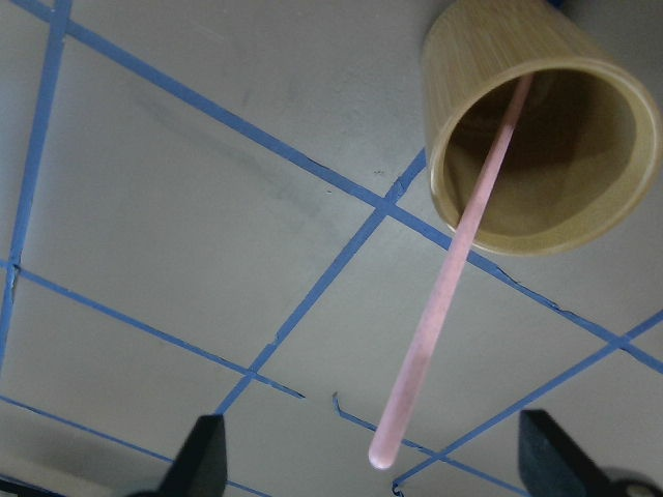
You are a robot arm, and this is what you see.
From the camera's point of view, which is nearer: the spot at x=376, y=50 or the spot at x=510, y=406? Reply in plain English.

The spot at x=376, y=50 is in front.

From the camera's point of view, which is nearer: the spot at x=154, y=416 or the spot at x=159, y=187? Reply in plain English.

The spot at x=159, y=187 is in front.

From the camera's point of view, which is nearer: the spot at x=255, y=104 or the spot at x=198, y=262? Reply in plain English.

The spot at x=255, y=104 is in front.

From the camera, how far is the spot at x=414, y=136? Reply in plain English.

The depth is 0.312 meters.

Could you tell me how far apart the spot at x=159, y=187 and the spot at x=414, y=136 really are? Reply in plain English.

Close to 0.192 meters.

